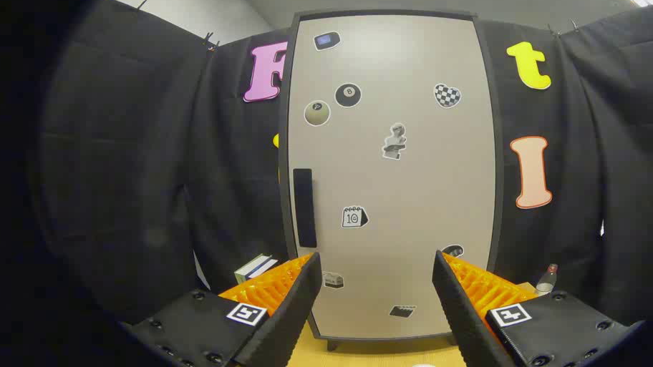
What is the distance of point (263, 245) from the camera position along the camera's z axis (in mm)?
956

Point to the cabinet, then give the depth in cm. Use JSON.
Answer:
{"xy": [485, 134], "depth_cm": 31.3}

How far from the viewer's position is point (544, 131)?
601 mm

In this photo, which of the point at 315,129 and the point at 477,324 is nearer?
the point at 477,324

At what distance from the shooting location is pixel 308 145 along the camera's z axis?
1.244 feet

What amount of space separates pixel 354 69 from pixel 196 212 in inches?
41.70

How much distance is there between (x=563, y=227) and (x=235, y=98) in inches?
61.16

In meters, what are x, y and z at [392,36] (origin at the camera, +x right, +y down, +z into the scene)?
(0.101, -0.301, 0.330)

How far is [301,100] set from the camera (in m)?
0.38

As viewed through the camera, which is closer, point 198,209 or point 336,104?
point 336,104

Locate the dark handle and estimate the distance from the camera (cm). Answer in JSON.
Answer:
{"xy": [303, 207], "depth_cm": 38.1}

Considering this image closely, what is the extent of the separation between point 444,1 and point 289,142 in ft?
6.81

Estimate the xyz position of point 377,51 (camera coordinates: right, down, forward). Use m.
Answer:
(0.076, -0.262, 0.339)

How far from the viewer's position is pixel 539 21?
84.1 centimetres

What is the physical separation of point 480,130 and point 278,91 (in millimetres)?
811

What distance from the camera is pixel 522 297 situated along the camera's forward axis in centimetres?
6.4

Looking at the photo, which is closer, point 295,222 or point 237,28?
point 295,222

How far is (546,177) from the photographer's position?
614 mm

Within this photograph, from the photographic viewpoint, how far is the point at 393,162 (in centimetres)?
35.3
